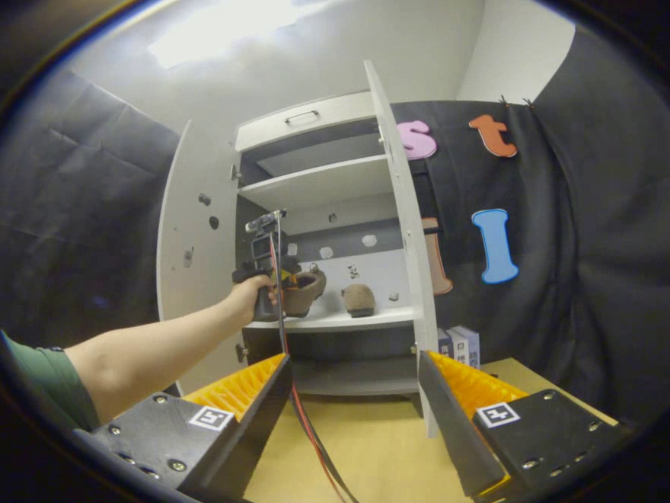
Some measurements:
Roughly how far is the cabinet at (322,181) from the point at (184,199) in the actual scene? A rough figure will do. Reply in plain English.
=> The distance of the cabinet at (322,181) from the point at (184,199) is about 16 inches.
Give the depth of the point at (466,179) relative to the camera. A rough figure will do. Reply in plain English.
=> In camera coordinates, the point at (466,179) has a depth of 32 inches.
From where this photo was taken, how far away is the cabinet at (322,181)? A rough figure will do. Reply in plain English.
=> The camera is separated from the cabinet at (322,181) by 29 inches.
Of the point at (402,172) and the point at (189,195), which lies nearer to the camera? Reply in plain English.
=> Of the point at (402,172) and the point at (189,195), the lower depth value goes to the point at (402,172).
